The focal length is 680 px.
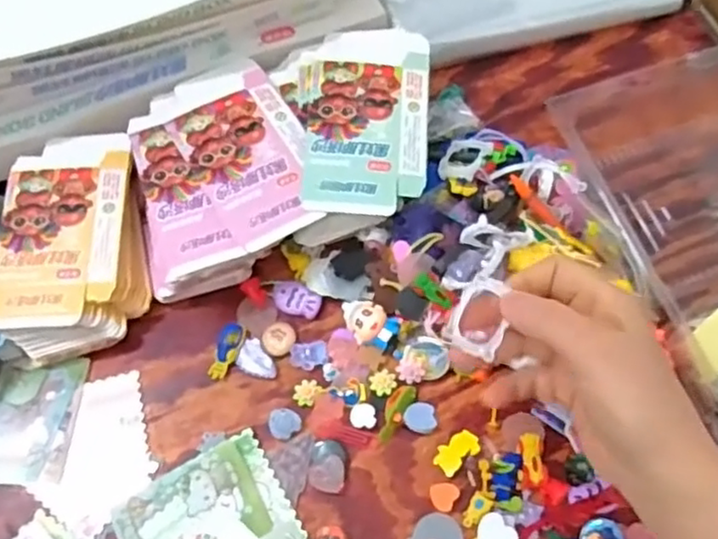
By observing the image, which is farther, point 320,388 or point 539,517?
point 320,388

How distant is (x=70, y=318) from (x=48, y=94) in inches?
6.83

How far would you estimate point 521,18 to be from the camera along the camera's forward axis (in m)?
0.571

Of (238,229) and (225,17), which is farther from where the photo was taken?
(225,17)

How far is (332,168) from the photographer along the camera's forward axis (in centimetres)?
47.4

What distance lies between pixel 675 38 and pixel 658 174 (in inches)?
5.81

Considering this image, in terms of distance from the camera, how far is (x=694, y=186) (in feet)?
1.675

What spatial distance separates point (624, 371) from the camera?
1.007ft

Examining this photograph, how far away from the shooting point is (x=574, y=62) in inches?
22.43

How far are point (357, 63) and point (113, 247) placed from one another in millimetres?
217

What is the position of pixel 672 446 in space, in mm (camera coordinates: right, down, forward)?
(138, 78, 294)

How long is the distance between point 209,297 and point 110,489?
14.4 centimetres

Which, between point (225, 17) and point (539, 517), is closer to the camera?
point (539, 517)

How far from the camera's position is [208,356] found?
474mm

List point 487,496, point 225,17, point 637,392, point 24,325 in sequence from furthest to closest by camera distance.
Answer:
point 225,17 > point 24,325 > point 487,496 > point 637,392

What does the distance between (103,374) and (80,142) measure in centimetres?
17.1

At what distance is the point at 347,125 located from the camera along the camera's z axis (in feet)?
1.596

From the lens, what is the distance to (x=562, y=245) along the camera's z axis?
1.505 ft

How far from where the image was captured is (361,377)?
450mm

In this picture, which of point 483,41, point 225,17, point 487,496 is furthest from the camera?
point 483,41

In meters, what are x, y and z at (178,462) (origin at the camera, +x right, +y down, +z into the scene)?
(-0.117, 0.125, 0.436)

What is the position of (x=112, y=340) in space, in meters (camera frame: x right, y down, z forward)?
(-0.168, 0.049, 0.465)

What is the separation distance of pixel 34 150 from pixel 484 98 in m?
0.349
